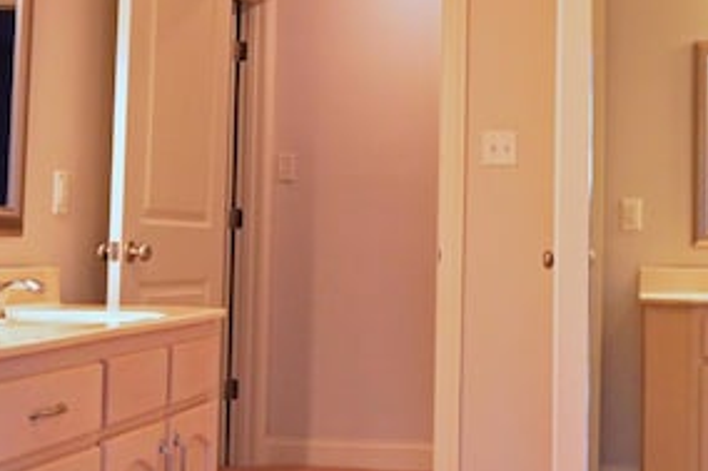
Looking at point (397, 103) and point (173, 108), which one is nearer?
point (173, 108)

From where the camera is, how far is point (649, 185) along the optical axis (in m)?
2.68

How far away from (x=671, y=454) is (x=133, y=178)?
1.66 meters

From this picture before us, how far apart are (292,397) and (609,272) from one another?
7.11 feet

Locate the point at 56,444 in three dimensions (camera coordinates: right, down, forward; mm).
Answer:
(-526, 371, 1977)

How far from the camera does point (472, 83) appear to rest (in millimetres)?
3459

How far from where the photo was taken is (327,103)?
4630mm

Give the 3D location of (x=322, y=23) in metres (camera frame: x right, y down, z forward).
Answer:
(-0.14, -0.96, 4.64)

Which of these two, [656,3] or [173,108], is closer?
[656,3]

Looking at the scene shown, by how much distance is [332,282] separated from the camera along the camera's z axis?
15.1ft

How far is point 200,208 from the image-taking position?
343cm

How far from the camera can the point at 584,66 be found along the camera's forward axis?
280 cm

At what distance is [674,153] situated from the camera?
2608 mm

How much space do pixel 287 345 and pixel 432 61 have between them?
1406 mm

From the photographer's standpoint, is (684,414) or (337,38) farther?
(337,38)

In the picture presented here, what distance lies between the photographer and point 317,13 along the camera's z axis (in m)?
4.64

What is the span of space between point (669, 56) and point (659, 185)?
0.35 meters

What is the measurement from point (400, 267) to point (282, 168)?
2.28 ft

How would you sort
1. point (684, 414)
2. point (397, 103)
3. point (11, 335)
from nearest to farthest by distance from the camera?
point (11, 335)
point (684, 414)
point (397, 103)

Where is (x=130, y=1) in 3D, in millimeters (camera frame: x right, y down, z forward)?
(-623, -666, 2962)

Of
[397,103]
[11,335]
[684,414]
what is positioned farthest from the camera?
[397,103]

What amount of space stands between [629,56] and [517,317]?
107 cm

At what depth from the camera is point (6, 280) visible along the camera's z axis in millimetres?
2651
